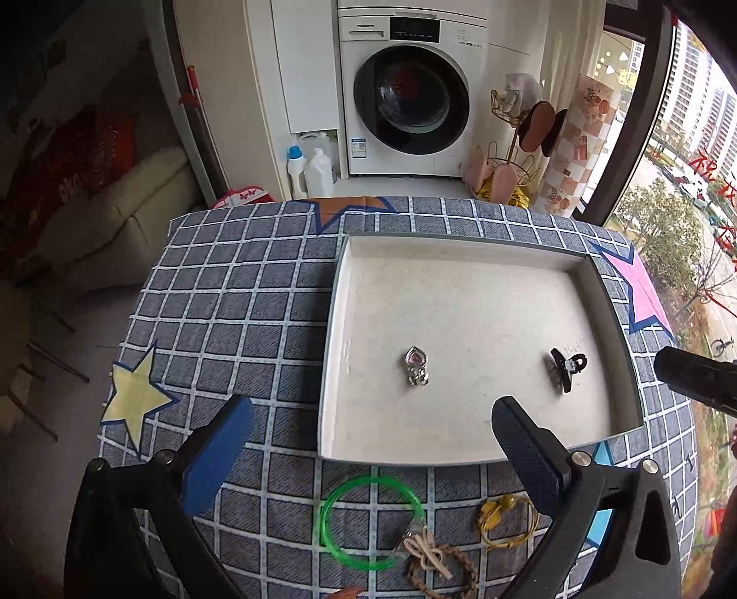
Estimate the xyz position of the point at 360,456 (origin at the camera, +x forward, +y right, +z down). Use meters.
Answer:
(0.196, -0.008, 0.107)

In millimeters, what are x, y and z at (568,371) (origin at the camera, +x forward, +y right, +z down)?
(206, 176, 50)

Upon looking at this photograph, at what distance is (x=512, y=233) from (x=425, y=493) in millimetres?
312

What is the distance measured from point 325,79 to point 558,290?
121.1 cm

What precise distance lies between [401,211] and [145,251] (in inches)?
38.18

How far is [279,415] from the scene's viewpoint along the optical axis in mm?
216

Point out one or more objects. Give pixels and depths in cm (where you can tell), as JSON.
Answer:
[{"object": "worktop", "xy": [240, 318], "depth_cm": 26.6}, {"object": "silver pendant", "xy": [417, 367], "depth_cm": 22.6}, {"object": "green bangle", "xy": [372, 523]}]

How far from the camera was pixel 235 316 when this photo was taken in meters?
0.268

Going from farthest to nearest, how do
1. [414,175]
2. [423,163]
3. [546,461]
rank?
[414,175]
[423,163]
[546,461]

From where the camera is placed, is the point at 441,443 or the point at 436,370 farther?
the point at 436,370

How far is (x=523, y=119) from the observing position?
80.8 centimetres

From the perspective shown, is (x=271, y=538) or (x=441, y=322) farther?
(x=441, y=322)

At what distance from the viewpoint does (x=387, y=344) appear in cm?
24.6

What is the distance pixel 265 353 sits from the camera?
0.809ft

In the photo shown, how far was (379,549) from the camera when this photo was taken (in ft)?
0.516

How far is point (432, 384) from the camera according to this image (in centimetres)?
22.4

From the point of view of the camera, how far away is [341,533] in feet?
0.542

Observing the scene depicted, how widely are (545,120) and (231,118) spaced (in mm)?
1124
